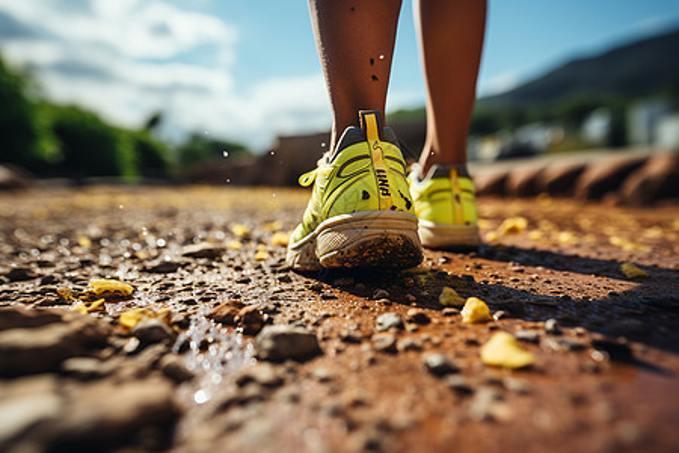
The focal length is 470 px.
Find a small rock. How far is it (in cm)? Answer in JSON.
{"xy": [285, 343], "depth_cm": 27.2}
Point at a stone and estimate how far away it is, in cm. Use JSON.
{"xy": [605, 175], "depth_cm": 121.1}
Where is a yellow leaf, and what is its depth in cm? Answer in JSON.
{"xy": [506, 352], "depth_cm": 25.8}
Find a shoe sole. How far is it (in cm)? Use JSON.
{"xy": [359, 242], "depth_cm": 36.3}
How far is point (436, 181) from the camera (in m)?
0.511
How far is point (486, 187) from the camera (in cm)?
153.5
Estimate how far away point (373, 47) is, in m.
0.387
